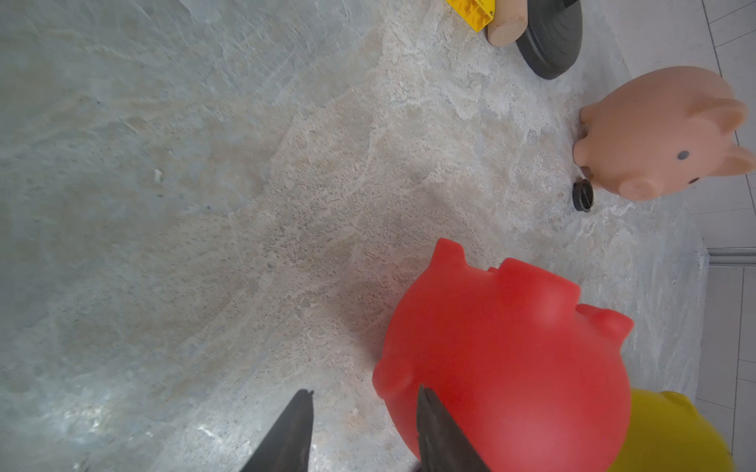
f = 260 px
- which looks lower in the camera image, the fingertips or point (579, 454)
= point (579, 454)
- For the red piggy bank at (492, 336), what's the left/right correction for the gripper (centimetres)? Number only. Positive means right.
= 4.7
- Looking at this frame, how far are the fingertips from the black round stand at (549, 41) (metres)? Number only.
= 0.323
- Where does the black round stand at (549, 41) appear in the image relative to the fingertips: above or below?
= above
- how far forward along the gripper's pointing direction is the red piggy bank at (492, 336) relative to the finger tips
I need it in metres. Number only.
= 0.012
